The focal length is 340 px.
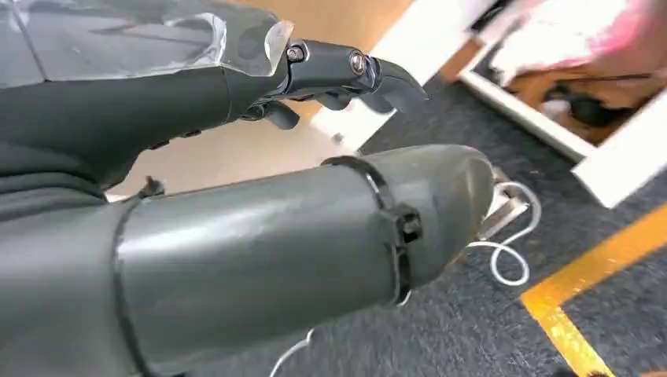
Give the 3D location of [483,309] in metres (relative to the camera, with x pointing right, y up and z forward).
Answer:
(0.283, -0.234, 0.656)

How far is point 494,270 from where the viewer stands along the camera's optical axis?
663 mm

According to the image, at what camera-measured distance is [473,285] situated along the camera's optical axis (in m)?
0.69

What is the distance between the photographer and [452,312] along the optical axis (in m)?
0.70

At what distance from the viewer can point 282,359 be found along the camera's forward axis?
0.99 metres

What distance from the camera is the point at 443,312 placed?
714mm

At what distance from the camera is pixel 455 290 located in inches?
27.92

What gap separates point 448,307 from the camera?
707mm

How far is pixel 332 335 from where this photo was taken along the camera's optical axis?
918 millimetres

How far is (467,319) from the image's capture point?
2.207 ft
